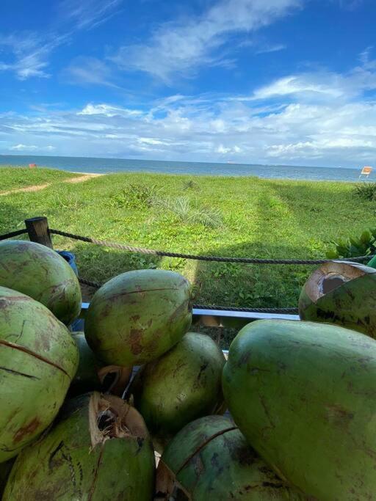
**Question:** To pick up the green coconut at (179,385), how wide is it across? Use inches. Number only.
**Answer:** 6.7

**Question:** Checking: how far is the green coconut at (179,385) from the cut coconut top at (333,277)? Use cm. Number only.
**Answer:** 41.5

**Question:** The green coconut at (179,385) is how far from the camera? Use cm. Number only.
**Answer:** 99.0

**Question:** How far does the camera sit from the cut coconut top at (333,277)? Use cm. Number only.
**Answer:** 106.2

